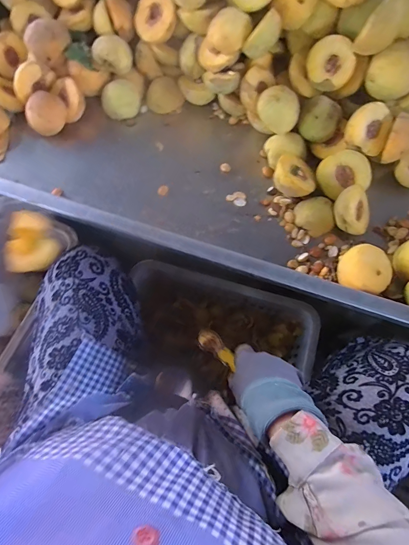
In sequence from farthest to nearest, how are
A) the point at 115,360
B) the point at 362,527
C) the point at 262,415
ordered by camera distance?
the point at 115,360 → the point at 262,415 → the point at 362,527

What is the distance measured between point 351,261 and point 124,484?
347mm

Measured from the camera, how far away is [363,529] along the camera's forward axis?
0.25 metres

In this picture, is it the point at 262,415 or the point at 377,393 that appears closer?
the point at 262,415

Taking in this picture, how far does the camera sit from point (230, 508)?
246 millimetres

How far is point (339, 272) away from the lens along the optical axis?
1.387 ft

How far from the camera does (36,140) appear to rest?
1.744ft

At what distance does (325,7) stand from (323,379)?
50.9 centimetres

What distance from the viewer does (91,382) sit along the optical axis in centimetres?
42.9

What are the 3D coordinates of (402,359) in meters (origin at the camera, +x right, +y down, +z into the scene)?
(0.230, 0.102, 0.369)

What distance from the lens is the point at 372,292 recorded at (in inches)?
15.72

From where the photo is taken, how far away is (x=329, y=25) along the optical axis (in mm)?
459

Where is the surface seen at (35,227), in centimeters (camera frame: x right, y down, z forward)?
(-19.7, -5.3, 37.4)

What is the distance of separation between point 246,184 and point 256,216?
0.06 metres

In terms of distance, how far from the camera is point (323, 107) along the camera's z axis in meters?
0.46

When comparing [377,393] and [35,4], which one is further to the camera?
[35,4]

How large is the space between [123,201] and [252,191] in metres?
0.20

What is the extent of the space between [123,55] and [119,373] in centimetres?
49.6

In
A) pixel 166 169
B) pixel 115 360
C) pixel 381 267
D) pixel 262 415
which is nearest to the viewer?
pixel 262 415

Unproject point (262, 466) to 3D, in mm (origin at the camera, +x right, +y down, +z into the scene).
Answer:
(67, 222, 361)

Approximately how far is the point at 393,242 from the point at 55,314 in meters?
0.50

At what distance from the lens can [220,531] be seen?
213mm

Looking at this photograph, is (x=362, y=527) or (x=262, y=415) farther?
(x=262, y=415)
